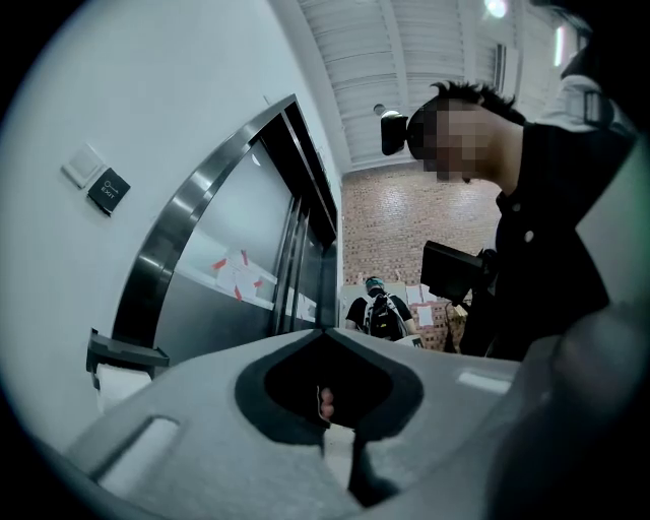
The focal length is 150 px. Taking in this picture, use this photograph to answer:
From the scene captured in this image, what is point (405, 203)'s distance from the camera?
10.992 feet

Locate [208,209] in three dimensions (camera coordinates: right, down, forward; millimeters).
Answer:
(-593, -240, 643)

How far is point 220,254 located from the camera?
2.324 ft

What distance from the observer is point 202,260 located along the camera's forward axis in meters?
0.600

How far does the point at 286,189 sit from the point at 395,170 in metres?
4.150

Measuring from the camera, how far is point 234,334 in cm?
70.5

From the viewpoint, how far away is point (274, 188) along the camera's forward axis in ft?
4.225

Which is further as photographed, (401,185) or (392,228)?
(401,185)

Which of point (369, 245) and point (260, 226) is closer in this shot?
point (260, 226)

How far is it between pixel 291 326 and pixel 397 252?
2380 mm

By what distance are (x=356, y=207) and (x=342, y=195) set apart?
688 mm

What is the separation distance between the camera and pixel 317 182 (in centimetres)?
222.7

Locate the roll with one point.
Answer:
[120,386]

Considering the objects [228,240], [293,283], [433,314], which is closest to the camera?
[228,240]

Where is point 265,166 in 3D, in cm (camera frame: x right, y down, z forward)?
(-52.3, -78.4, 115.2)

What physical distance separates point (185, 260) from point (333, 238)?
2160 millimetres

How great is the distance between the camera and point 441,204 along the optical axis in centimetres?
305.6

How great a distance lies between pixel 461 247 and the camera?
7.958ft
